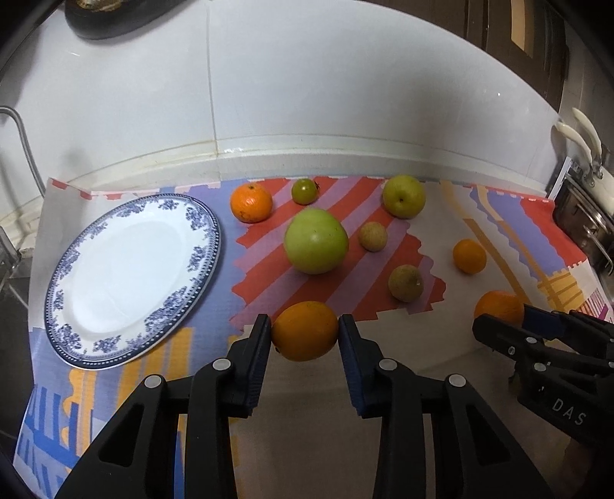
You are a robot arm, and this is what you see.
Input: Which is closest to the camera between the yellow-green apple located at (403,195) and the smooth yellow-orange orange located at (306,331)?
Output: smooth yellow-orange orange
Input: what is distance of the big green apple located at (315,240) to the camera
In cm, please.
Output: 16.2
Input: Give the depth of the tangerine located at (251,202) relative to the camera. In cm, please.
Output: 21.5
Input: depth check: the spot at pixel (308,375) vs the blue-and-white plate located at (127,276), which is farther
Output: blue-and-white plate located at (127,276)
Input: I want to know how far the small green fruit located at (304,191) is from the camera. In cm, please.
Output: 24.4
Input: The patterned mat located at (398,244) nearer to the lens than the spot at pixel (301,461)? Return a boolean.
Output: false
Input: Can you tell if the white wall located at (345,77) is closer to the camera than the spot at pixel (157,207)? Return a boolean.
Output: true
